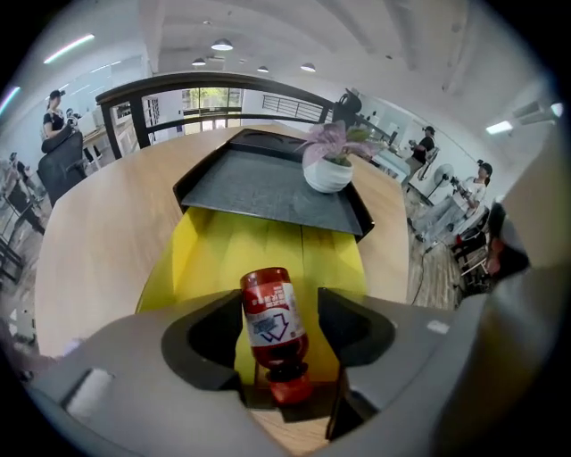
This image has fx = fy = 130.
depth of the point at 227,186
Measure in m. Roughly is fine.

Around 0.15 metres

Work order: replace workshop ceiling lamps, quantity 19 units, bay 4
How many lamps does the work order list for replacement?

19 units

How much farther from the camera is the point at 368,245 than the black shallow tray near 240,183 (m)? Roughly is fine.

Around 0.06 metres

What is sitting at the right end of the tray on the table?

A potted plant

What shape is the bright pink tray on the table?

The tray on the table is black, not pink, and it is roughly rectangular.

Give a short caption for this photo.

Gripper holding a red bottle

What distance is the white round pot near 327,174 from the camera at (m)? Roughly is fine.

Around 0.15 metres

